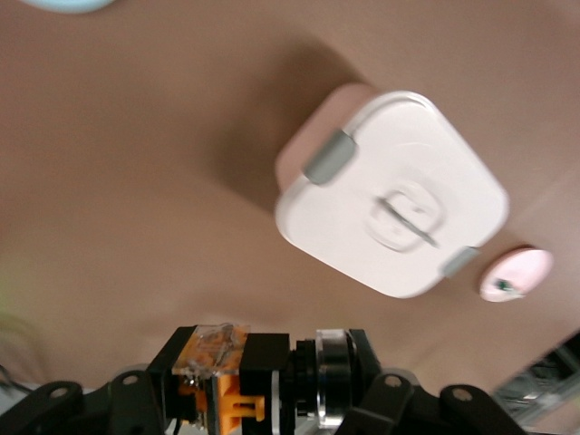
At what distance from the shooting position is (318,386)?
12.0 centimetres

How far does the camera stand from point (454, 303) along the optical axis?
92.9cm

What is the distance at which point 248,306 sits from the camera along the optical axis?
0.743m

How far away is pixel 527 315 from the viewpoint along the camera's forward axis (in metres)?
1.071

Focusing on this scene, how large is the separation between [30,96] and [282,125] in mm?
320

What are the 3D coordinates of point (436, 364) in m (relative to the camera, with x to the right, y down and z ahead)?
(0.461, 0.461, 1.122)

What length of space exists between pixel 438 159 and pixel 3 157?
22.11 inches

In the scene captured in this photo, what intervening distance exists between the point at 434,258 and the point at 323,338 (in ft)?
1.518

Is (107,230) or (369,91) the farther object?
(107,230)

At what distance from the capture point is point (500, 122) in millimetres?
614

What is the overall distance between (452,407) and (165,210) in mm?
529

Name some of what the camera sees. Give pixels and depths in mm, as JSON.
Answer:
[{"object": "orange switch", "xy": [225, 408], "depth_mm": 118}]

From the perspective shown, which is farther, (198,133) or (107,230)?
(107,230)

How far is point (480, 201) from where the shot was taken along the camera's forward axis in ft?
1.632

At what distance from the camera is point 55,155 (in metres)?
0.470

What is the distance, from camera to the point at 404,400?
0.102 m

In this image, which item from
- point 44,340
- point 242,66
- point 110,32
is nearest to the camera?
point 110,32

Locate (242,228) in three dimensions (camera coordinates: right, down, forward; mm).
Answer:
(-89, 13, 619)
